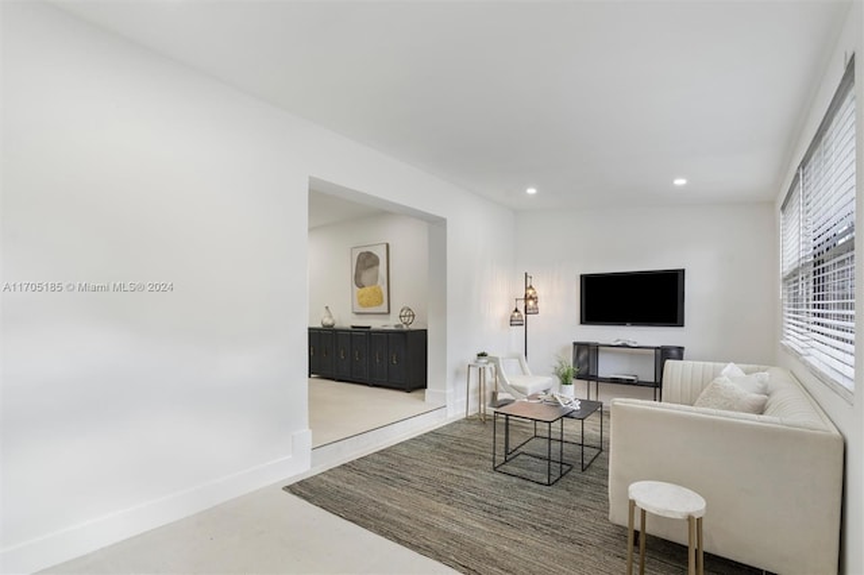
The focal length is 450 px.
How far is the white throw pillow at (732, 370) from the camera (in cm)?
368.4
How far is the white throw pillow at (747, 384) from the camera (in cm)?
328.9
